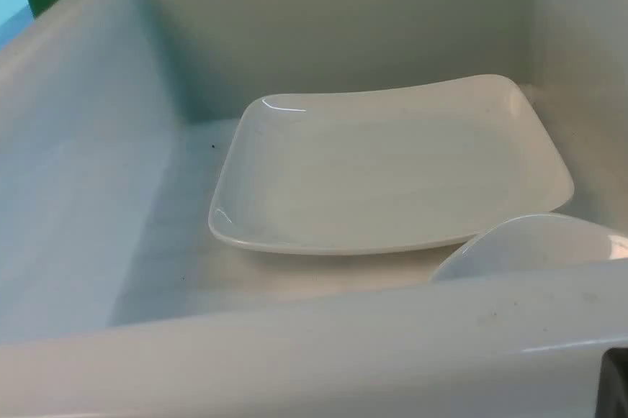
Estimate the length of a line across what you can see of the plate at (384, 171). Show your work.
Real size ≈ 23.3 cm
Opposite edges: (217, 184), (557, 152)
Size in pixels = sqrt((557 - 217)^2 + (184 - 152)^2) = 342 px
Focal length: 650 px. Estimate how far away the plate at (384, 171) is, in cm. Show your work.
Distance = focal length * real size / size in pixels = 650 * 23.3 / 342 = 44.3 cm
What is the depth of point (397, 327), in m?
0.15
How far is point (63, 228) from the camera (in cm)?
33.0
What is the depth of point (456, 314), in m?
0.15
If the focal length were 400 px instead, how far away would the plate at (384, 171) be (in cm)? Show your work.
Distance = focal length * real size / size in pixels = 400 * 23.3 / 342 = 27.3 cm
